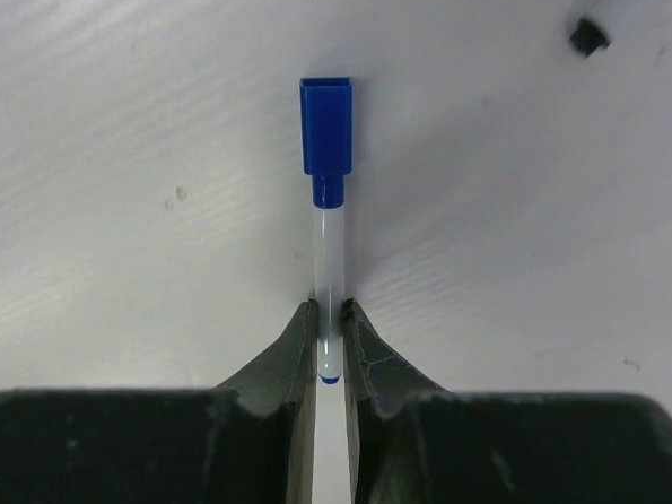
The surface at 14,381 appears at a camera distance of 17 centimeters.
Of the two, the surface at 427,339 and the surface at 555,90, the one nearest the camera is the surface at 555,90.
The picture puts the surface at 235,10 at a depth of 11 centimeters.
